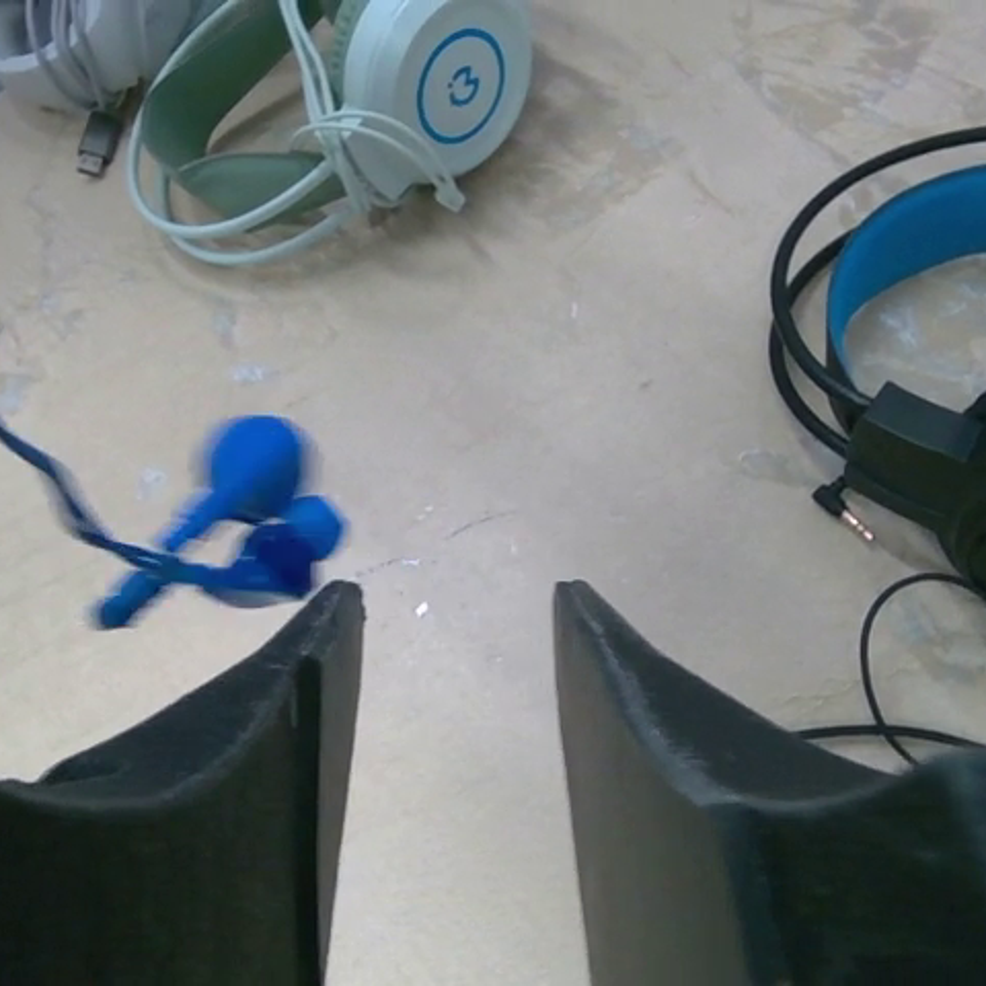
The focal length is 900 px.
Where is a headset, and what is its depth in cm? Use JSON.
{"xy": [415, 87], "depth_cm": 39.4}
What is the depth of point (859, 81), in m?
0.44
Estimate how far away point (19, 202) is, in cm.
52.9
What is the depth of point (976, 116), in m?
0.41
